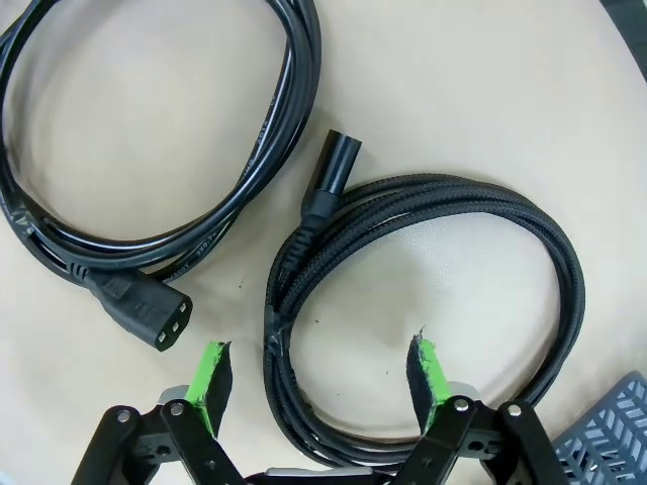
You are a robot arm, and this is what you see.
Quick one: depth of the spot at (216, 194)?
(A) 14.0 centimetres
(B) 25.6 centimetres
(A)

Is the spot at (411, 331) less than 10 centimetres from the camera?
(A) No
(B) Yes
(A)

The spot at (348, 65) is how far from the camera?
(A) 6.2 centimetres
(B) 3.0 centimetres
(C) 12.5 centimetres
(C)

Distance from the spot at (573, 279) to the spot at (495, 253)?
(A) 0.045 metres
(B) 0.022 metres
(A)

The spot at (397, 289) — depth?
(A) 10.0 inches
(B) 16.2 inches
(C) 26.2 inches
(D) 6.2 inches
(D)

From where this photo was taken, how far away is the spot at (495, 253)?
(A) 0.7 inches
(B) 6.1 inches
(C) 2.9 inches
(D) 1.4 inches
(B)

